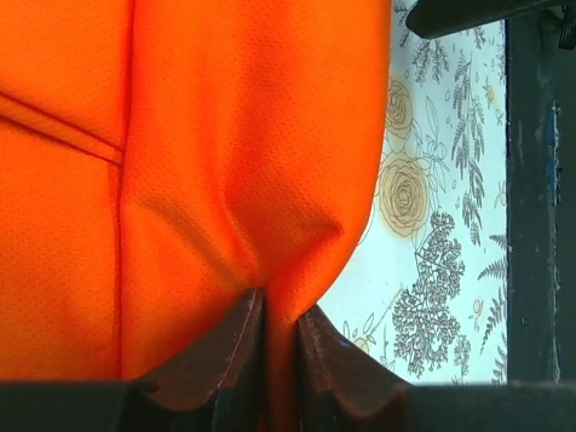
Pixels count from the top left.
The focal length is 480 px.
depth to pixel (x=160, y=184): 12.7 cm.
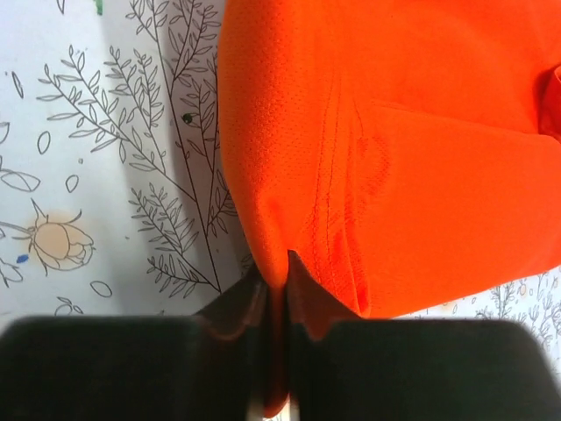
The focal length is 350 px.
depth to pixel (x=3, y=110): 10.8 cm.
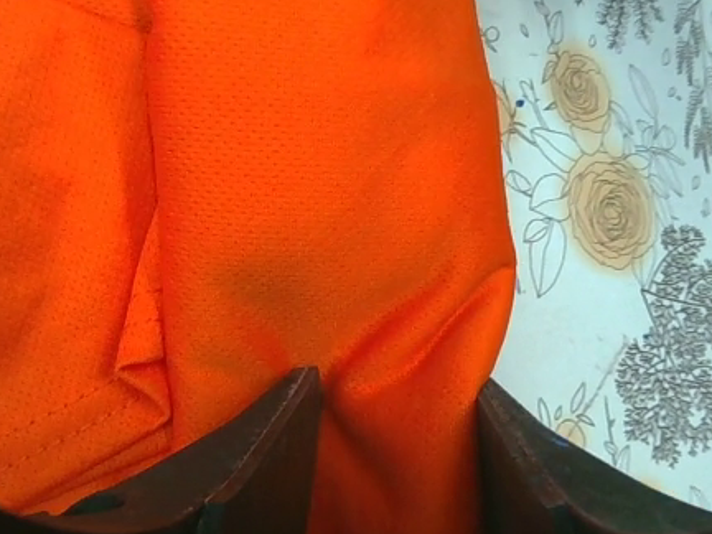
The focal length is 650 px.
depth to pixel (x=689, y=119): 23.7 cm.
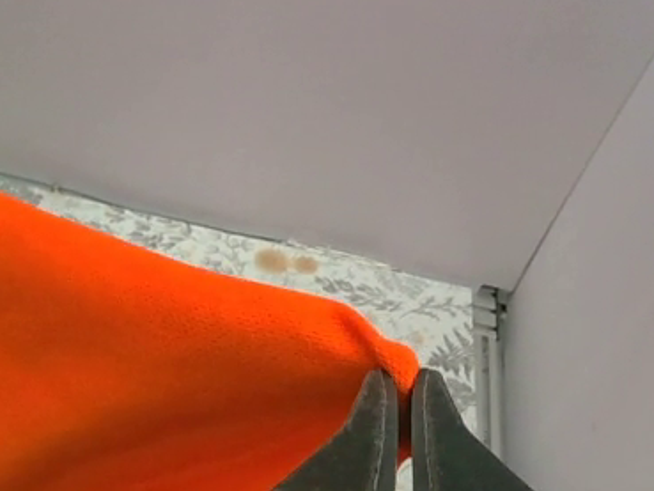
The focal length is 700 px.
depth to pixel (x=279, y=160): 80.5 cm.
